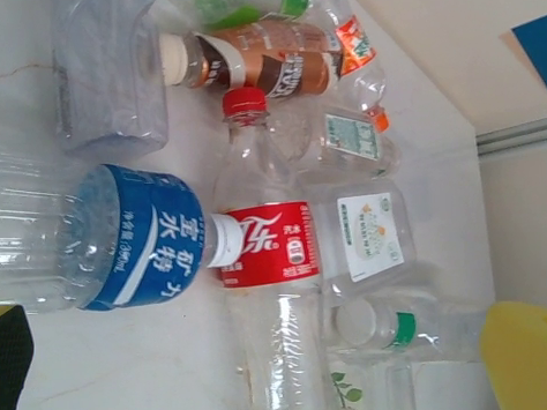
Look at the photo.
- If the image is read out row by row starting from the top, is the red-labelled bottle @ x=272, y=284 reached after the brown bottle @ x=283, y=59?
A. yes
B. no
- A
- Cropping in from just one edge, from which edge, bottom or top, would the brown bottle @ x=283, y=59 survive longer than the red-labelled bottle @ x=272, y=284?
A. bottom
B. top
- A
